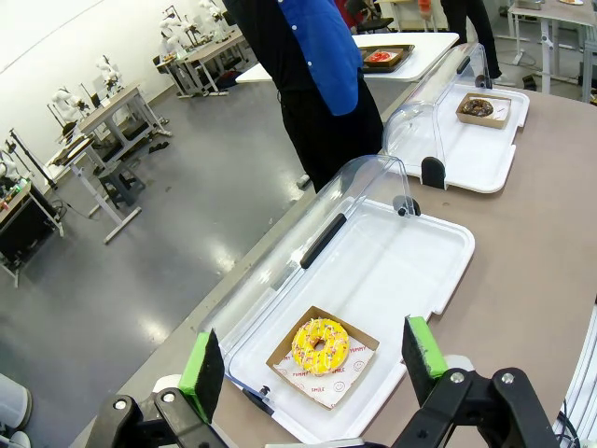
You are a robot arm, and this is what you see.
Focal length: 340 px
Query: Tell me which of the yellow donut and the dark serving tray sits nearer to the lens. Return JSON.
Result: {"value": "yellow donut"}
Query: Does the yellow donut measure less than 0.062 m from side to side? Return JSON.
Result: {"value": false}
